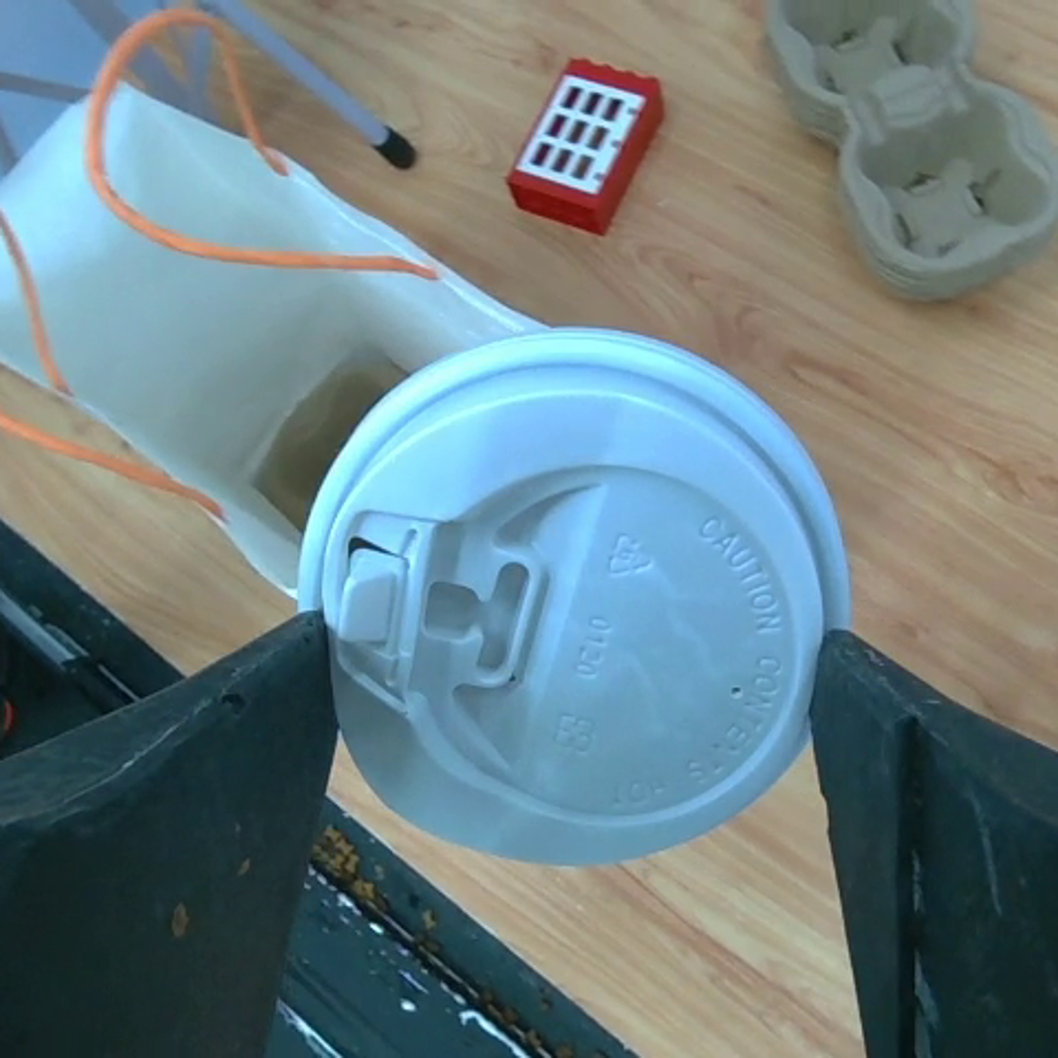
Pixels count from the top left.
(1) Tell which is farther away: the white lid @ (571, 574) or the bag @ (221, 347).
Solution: The bag
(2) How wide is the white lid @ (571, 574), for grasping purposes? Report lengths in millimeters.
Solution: 77 mm
